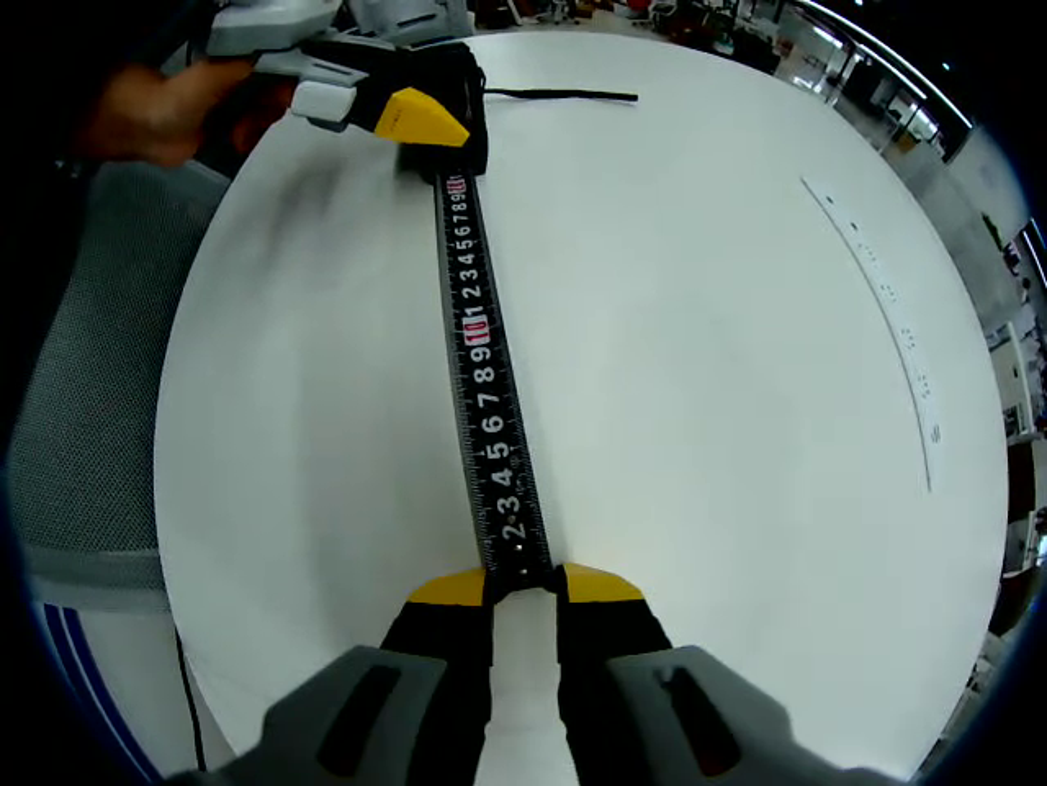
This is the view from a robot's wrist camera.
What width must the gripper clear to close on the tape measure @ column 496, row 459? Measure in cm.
Roughly 2.2 cm.
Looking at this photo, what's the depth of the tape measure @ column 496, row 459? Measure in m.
0.118 m, roughly.
